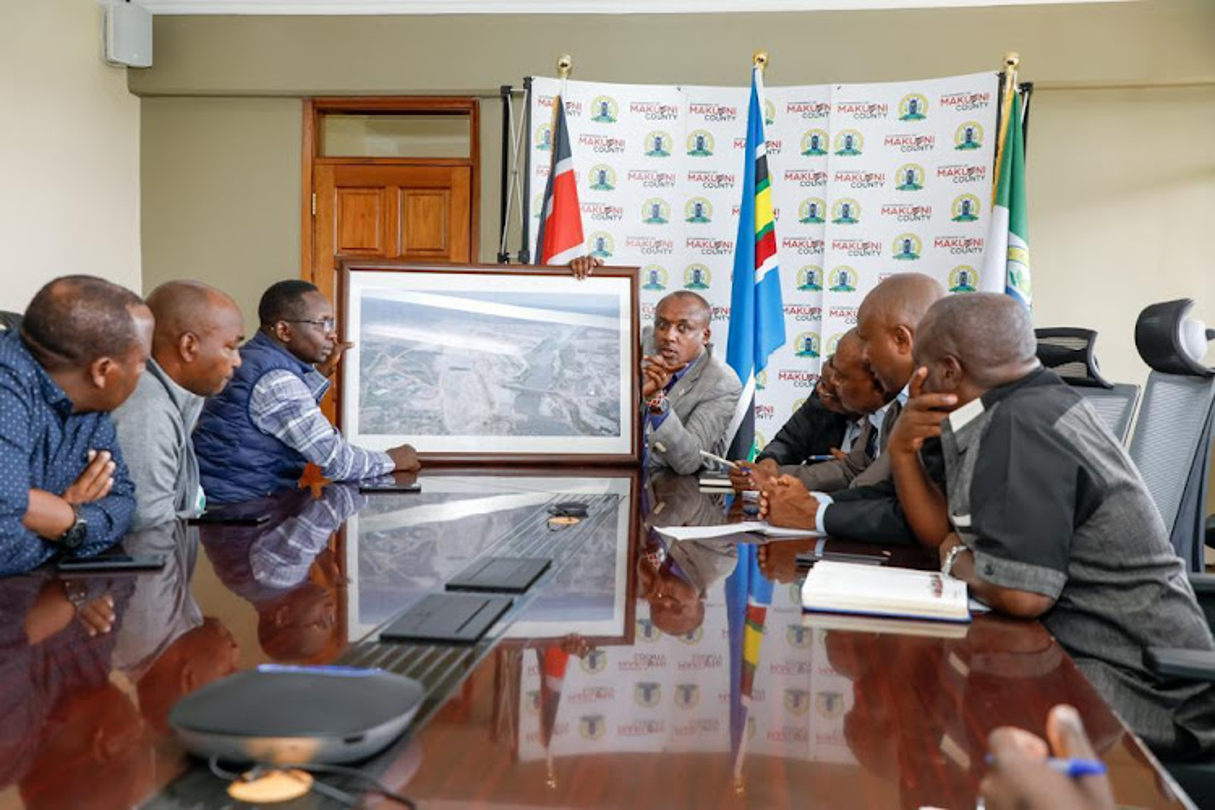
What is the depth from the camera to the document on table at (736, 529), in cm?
200.8
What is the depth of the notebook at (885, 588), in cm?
134.8
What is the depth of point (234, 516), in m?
2.004
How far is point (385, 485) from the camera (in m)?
2.541
